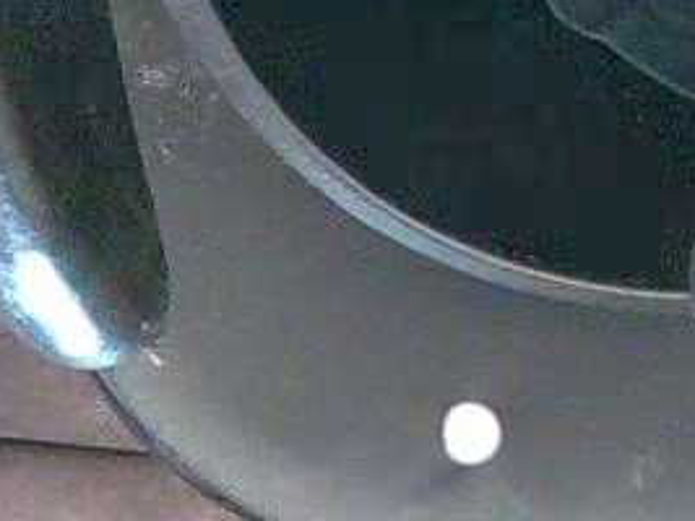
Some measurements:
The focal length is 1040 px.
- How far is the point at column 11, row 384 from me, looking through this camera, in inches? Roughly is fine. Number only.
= 32
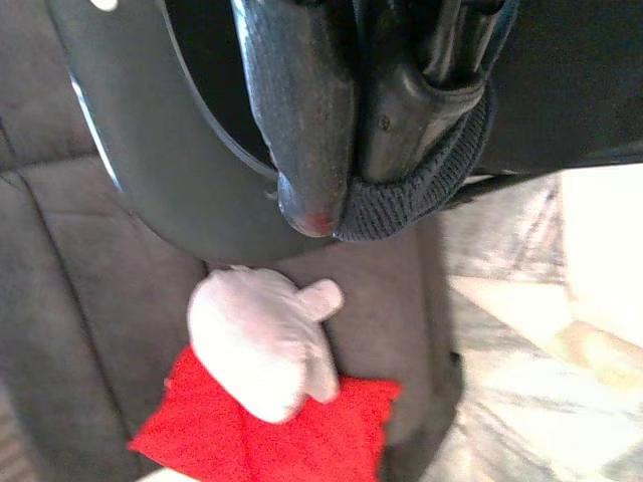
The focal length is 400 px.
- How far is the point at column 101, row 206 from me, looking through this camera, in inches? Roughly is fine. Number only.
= 34
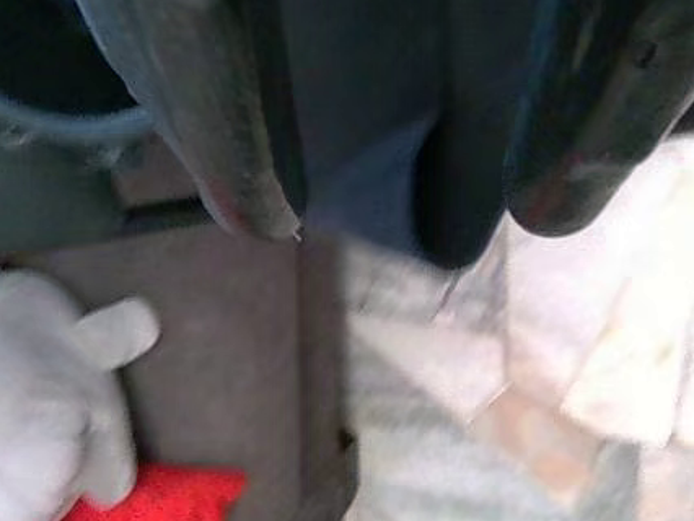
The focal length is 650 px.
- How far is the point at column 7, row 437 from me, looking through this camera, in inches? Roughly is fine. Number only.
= 23
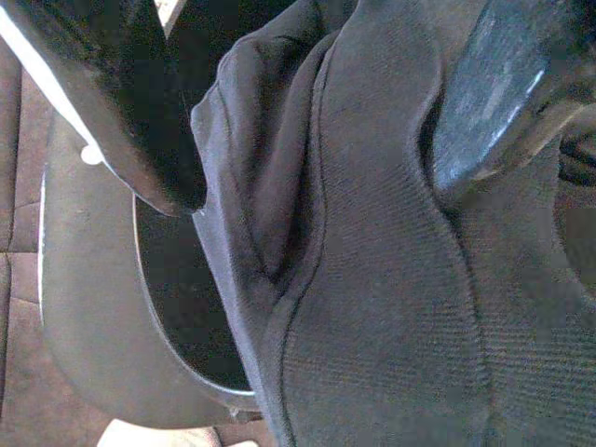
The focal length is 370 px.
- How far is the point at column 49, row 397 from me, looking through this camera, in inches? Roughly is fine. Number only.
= 31
